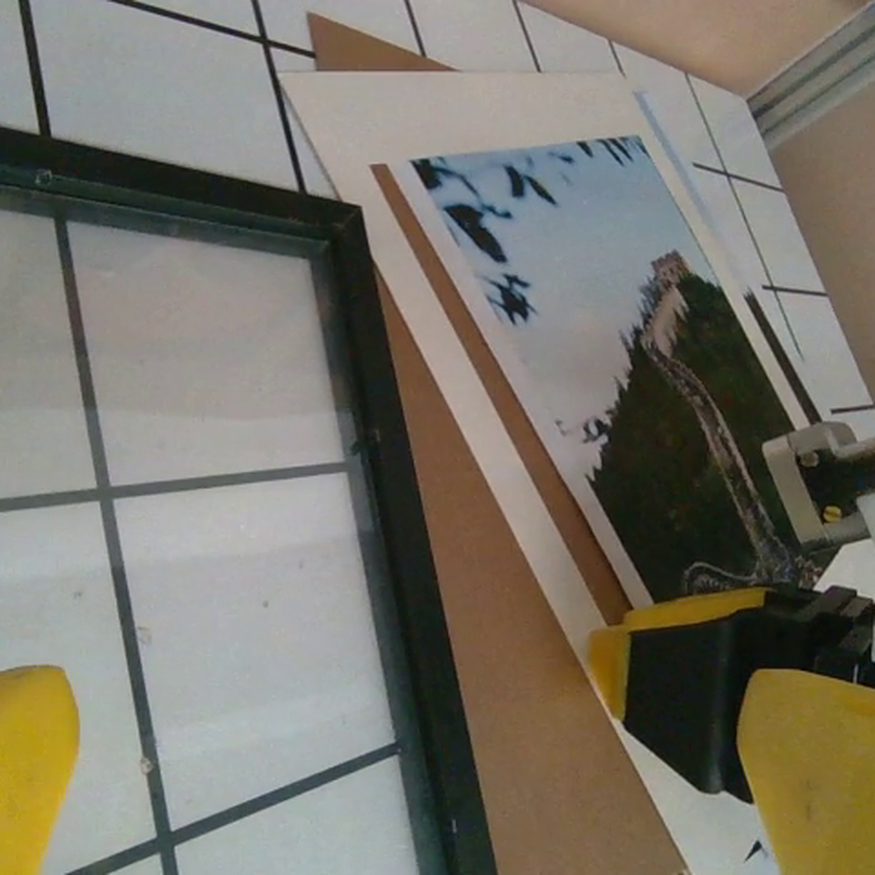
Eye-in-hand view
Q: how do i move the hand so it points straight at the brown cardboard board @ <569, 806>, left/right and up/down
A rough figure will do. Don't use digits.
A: two inches to the right and seven inches down
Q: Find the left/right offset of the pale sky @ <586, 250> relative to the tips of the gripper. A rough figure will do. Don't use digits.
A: four inches to the right
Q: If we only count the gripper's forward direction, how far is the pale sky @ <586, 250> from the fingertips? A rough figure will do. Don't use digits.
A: fourteen inches
